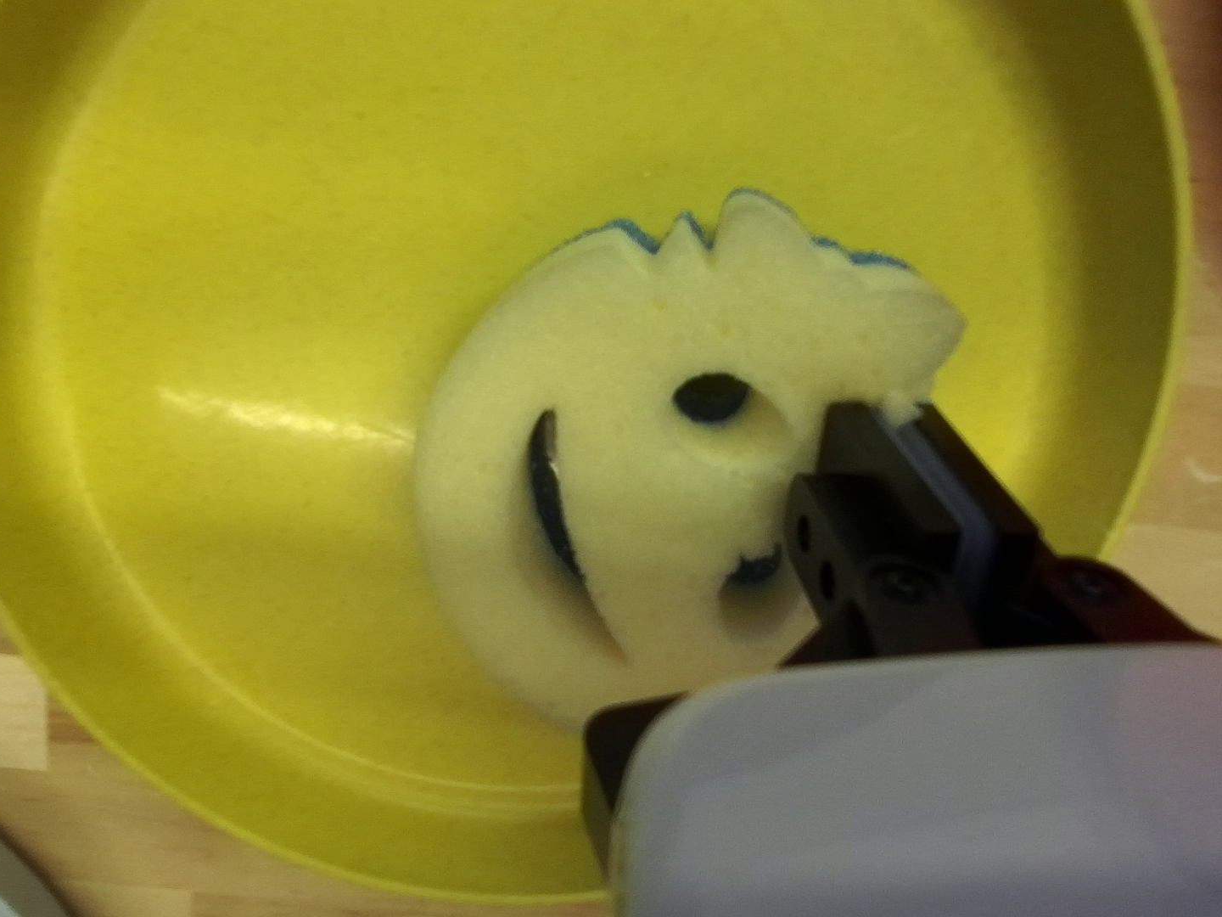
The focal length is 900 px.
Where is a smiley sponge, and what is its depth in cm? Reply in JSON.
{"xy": [645, 377], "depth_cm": 15.5}
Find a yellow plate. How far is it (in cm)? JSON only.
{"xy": [249, 186], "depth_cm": 18.6}
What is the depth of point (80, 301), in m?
0.192
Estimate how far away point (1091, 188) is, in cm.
18.3
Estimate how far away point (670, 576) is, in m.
0.167
